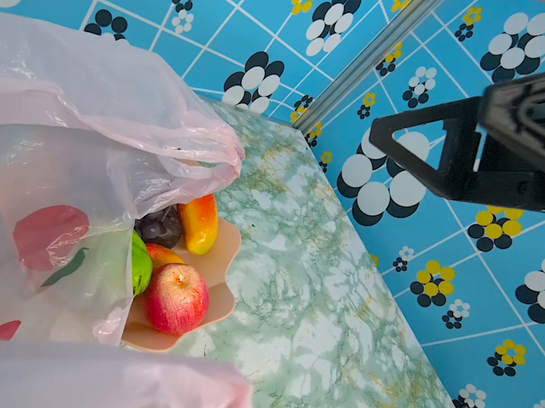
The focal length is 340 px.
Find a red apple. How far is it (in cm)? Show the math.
Pixel: (175, 297)
Edge pixels: (145, 299), (208, 299)
Span in the image = 208 - 145 = 63 px
Physical span: about 5.5 cm
Depth = focal length * physical span / span in the image = 340 * 5.5 / 63 = 29.7 cm
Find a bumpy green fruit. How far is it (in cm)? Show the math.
Pixel: (138, 250)
Edge pixels: (141, 239), (142, 291)
Span in the image = sqrt((142 - 141)^2 + (291 - 239)^2) = 52 px
Physical span: about 4.2 cm
Depth = focal length * physical span / span in the image = 340 * 4.2 / 52 = 27.5 cm
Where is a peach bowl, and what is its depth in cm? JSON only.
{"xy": [141, 337], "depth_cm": 28.6}
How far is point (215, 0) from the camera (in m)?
0.559
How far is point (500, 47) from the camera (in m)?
0.659
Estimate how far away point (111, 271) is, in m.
0.252
